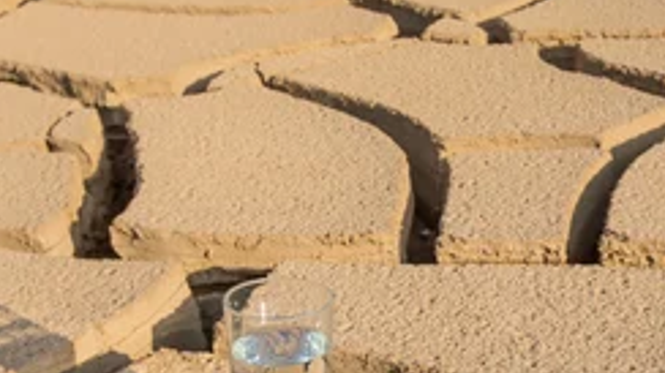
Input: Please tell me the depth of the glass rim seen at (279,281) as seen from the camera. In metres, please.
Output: 1.570
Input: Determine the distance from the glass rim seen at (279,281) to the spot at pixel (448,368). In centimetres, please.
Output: 16.2
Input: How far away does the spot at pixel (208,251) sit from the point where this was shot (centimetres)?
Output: 165.9
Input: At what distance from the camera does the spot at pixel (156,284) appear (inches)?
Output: 61.9
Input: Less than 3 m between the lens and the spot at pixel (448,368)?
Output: Yes.
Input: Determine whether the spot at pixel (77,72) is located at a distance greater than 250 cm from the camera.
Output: No.
